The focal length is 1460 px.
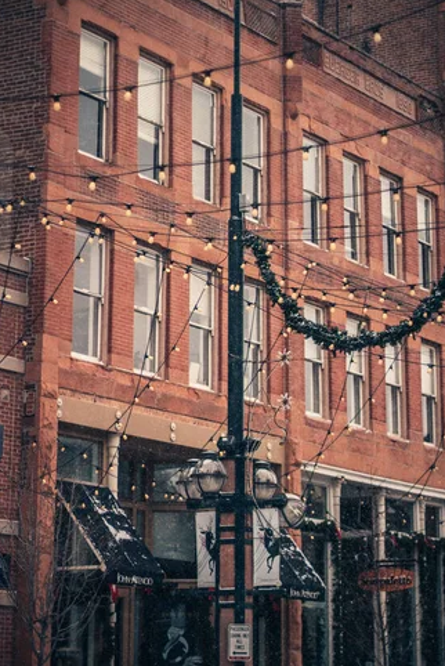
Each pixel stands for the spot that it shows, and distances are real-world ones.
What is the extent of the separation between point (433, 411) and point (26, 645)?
48.9 feet

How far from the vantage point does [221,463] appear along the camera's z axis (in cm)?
1905

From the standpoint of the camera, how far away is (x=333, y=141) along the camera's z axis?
31.4m

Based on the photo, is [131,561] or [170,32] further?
[170,32]

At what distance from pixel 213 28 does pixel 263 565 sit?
1156 cm

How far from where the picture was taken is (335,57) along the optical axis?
31.9 m

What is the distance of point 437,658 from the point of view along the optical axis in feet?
105

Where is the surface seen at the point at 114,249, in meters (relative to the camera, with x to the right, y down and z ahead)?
(-1.87, -1.44, 25.14)

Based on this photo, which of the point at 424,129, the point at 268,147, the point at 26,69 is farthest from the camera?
the point at 424,129

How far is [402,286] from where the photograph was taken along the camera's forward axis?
3127 cm

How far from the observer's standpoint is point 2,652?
21.7 m

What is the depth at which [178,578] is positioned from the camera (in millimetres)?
26128

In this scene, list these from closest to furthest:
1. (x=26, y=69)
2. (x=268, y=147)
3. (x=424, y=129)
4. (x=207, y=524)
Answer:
(x=207, y=524), (x=26, y=69), (x=268, y=147), (x=424, y=129)

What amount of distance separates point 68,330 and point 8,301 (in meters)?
1.27

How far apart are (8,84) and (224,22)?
578cm

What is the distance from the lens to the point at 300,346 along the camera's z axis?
97.0ft

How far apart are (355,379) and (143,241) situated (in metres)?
7.80

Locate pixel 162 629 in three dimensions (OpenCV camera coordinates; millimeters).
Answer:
(-1071, 5281, 25867)

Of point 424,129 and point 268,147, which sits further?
point 424,129

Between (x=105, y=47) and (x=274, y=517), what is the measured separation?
33.2 feet

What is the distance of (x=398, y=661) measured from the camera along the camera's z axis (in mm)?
29768

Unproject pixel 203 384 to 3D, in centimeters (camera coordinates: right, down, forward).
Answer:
(-35, 96, 2705)
